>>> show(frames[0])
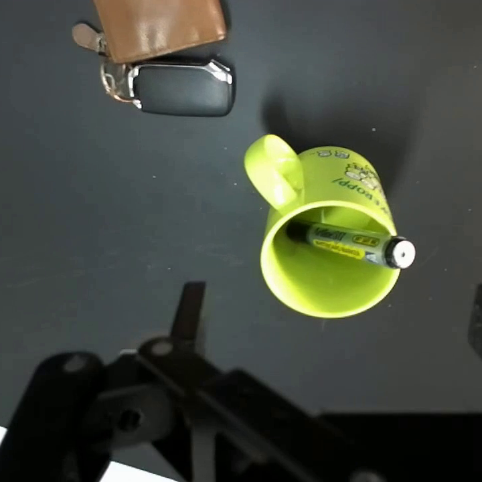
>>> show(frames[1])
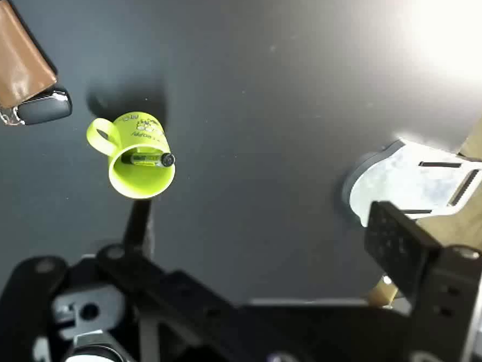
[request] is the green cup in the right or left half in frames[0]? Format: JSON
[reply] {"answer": "right"}
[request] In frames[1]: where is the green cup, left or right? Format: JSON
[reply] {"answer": "left"}
